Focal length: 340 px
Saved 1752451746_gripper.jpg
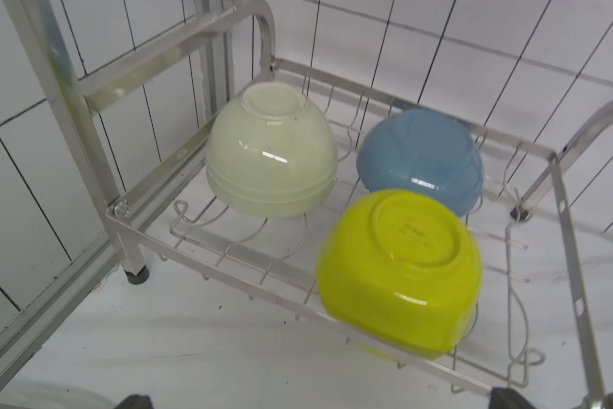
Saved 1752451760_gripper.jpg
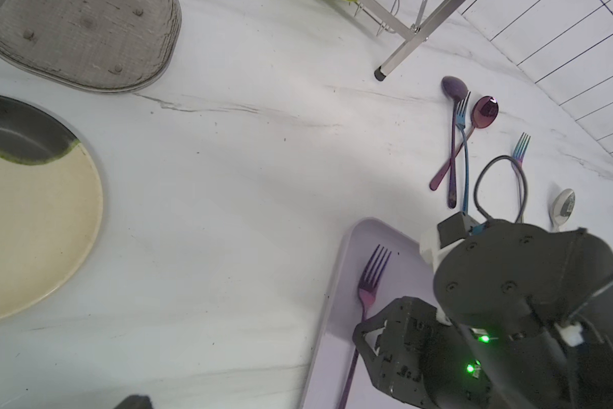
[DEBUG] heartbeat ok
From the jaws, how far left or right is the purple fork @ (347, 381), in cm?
Right by 4.6 centimeters

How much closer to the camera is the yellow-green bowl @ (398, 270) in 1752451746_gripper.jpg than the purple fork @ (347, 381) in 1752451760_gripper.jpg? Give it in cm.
13.4 centimeters

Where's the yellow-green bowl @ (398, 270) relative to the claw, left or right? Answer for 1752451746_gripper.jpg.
Right

